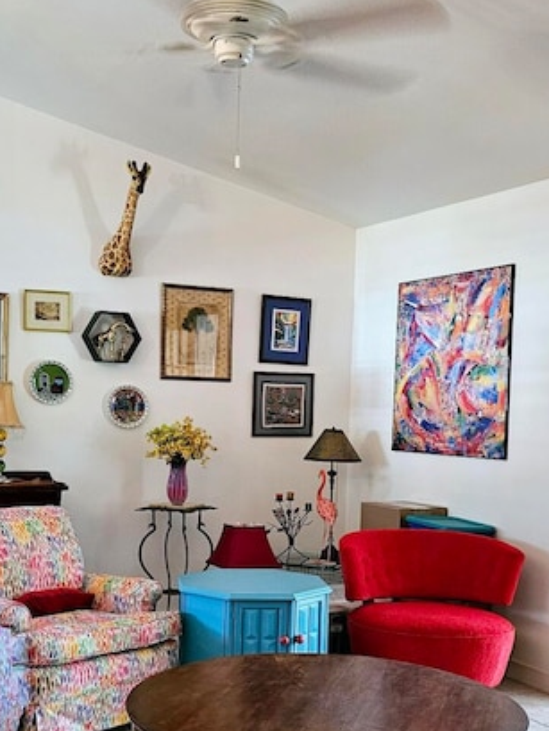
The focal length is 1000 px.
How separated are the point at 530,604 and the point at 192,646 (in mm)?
1801

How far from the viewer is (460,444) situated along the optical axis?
5.53 metres

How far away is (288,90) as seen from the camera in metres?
4.72

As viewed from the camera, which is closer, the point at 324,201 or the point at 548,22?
the point at 548,22

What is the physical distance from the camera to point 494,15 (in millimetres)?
3681

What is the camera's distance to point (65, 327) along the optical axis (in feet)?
18.6

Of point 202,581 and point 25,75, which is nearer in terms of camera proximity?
point 202,581

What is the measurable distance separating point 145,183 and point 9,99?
34.1 inches

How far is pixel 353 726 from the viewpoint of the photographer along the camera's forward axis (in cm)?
262

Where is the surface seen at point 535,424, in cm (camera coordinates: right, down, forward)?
(131, 30, 502)

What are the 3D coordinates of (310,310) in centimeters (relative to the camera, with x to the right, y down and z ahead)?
(23, -34, 643)

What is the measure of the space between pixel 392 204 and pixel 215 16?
3.11 m

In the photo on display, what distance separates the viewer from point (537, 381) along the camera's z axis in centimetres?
503

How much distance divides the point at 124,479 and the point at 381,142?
2.38 m

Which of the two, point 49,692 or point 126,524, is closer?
point 49,692

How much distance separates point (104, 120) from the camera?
558cm

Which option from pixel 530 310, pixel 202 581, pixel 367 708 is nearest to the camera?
pixel 367 708

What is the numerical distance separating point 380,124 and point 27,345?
2.25 m

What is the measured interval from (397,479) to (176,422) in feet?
4.57

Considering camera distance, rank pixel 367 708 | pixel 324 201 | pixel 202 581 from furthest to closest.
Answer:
pixel 324 201, pixel 202 581, pixel 367 708

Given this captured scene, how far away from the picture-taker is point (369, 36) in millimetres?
4038

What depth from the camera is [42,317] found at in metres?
5.61

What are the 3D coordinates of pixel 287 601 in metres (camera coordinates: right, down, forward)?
(0.05, 0.97, 4.04)
